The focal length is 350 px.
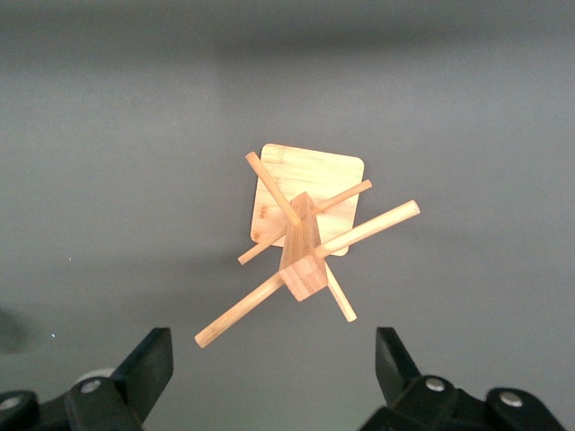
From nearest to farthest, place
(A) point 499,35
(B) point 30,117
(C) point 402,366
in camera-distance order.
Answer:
(C) point 402,366 → (A) point 499,35 → (B) point 30,117

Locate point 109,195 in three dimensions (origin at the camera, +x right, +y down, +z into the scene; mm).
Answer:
(-304, -36, 581)

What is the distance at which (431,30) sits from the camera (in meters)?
0.521

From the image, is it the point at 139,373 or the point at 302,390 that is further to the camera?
the point at 302,390

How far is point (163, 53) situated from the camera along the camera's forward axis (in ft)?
1.764

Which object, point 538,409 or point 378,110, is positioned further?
point 378,110

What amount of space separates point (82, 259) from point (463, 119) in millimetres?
677

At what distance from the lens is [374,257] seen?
1.928 ft

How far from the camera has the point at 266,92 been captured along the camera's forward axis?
544 millimetres

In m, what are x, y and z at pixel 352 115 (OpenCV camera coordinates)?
(0.099, -0.160, 0.547)

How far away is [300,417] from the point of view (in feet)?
2.122

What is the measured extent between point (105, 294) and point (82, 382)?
0.579 meters

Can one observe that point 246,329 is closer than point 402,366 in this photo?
No

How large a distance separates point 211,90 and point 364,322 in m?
0.466

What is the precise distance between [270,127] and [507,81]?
0.371m

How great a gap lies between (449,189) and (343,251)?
0.656 ft

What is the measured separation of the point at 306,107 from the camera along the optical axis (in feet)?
1.792

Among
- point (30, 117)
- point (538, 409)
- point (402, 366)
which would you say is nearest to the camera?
point (538, 409)

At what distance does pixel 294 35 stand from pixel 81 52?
335 millimetres

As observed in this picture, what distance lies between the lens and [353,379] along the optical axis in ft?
2.066

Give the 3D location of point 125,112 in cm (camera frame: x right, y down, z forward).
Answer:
(-26.5, -16.8, 55.6)

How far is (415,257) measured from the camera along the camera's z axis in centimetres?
58.5

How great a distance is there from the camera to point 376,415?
8.5 cm
